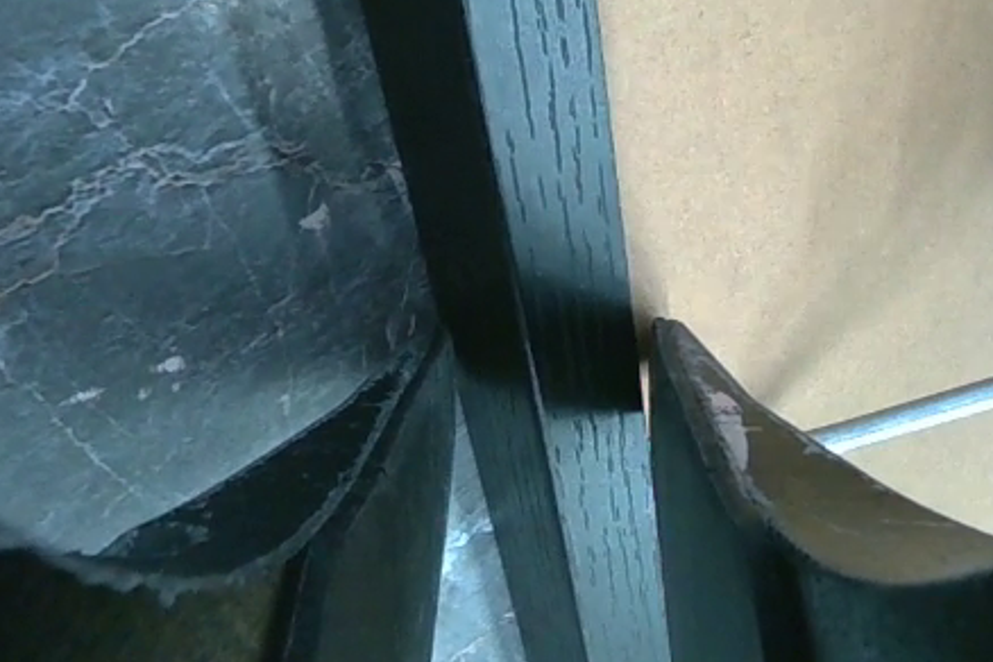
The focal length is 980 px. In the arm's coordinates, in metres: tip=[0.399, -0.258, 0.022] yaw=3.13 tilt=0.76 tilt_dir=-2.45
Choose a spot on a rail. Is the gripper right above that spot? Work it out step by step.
Rail: at (502, 12)
Going straight down, the gripper lands at: (546, 340)
Gap right in the picture: about -0.011 m
Gap up in the picture: about 0.052 m
Picture right, in the arm's axes = (cos(yaw), sin(yaw)) = (cos(3.13), sin(3.13)) = (-1.000, 0.012)
Picture up, in the arm's axes = (-sin(yaw), cos(yaw)) = (-0.012, -1.000)
Move = gap right * picture right + gap up * picture up = -0.011 * (-1.000, 0.012) + 0.052 * (-0.012, -1.000) = (0.010, -0.052) m
New position = tip + move = (0.399, -0.258) + (0.010, -0.052) = (0.409, -0.310) m
Distance to move = sqrt(0.010^2 + (-0.052)^2) = 0.053 m
Lined up (within 0.02 m)? 0.053 >= 0.02, so no
